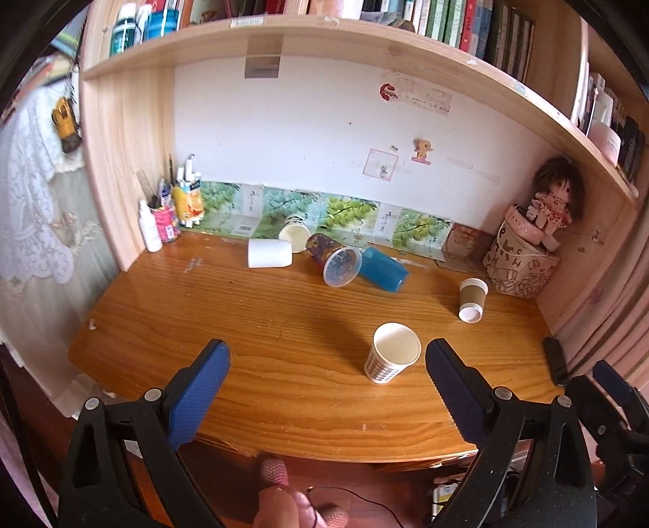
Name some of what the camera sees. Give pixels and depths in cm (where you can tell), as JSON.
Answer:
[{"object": "doll", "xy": [550, 209]}, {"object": "blue cup", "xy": [383, 273], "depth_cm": 50.9}, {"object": "clear plastic cup", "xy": [336, 260]}, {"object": "black phone", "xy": [555, 360]}, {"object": "checked paper cup", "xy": [390, 352]}, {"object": "brown-sleeved cup", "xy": [471, 299], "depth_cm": 47.1}]

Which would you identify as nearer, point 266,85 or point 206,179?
point 266,85

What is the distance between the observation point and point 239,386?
0.332m

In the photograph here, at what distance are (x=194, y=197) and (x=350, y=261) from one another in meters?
0.423

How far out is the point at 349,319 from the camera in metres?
0.462

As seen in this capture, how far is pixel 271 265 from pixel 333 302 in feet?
0.497

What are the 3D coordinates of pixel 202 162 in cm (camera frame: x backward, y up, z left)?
(-57.5, 29.6, 33.5)

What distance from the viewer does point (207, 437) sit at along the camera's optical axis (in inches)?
10.52

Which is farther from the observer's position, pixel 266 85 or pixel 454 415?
pixel 266 85

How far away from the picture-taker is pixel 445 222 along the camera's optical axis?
0.628m

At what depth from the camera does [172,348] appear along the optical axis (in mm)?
353

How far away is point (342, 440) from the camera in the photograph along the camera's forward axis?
293 millimetres

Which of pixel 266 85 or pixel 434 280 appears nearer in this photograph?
pixel 266 85

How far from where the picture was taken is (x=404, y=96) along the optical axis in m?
0.436

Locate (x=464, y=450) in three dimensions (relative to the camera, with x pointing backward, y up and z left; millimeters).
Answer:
(-277, -288, -224)

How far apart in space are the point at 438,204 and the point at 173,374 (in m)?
0.703

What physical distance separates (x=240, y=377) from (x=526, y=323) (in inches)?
27.81

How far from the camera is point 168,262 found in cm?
50.2
